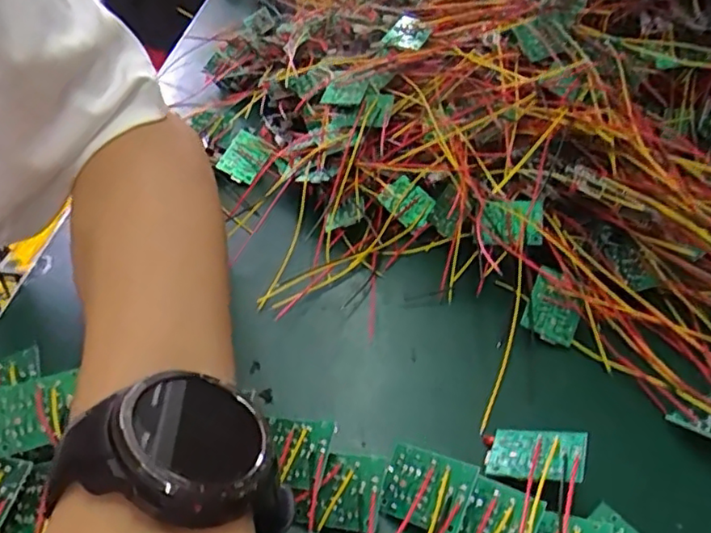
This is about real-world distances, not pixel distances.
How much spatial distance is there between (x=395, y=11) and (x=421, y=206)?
0.166m

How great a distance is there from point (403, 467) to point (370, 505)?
0.072 ft

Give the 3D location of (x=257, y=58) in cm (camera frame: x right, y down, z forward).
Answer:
(-8.3, -17.6, 51.7)

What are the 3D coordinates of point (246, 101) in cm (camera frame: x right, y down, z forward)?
(-8.2, -12.5, 46.4)

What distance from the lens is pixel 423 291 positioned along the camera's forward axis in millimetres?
328

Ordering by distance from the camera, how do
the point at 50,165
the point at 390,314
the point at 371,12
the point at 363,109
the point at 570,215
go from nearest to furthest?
the point at 50,165
the point at 390,314
the point at 570,215
the point at 363,109
the point at 371,12

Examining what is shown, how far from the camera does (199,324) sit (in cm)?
24.1

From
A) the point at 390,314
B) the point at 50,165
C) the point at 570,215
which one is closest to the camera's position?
the point at 50,165

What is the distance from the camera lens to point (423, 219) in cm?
36.8

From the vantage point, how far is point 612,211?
0.332 metres

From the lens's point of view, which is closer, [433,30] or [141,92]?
[141,92]

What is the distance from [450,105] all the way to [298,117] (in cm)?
12.3

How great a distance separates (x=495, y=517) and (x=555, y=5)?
12.60 inches

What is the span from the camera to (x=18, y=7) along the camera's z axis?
0.802ft

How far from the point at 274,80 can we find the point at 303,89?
0.024 meters

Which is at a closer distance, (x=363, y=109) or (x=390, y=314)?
(x=390, y=314)

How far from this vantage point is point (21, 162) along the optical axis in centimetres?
26.5

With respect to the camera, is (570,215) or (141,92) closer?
(141,92)

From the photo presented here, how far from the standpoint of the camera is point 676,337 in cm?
30.3

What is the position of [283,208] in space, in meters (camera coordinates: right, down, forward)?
(-0.044, -0.035, 0.376)

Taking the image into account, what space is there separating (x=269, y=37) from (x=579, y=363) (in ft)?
1.173

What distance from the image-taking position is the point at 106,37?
283 mm

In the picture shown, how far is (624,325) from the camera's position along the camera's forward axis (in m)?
0.303
